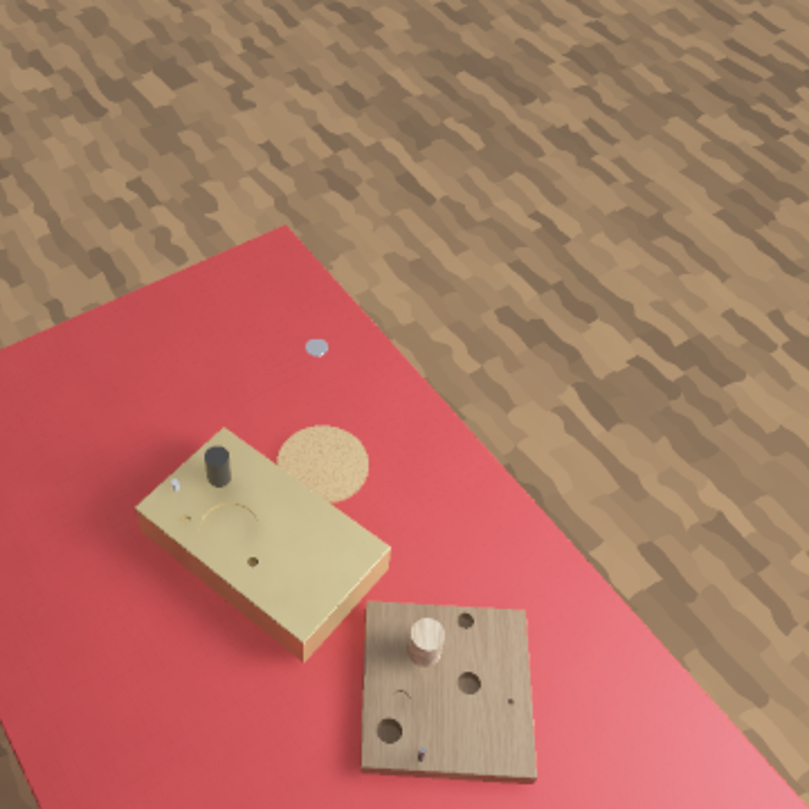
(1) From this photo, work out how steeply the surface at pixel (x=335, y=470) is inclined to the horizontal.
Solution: 0 degrees.
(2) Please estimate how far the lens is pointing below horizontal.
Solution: 53 degrees.
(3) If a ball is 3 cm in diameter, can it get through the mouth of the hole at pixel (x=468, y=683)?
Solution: Nope.
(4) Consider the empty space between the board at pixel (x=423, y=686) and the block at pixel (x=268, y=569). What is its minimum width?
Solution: 1 cm.
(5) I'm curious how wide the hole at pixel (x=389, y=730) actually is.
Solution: 2 cm.
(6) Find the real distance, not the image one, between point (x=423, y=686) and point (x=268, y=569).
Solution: 16 cm.
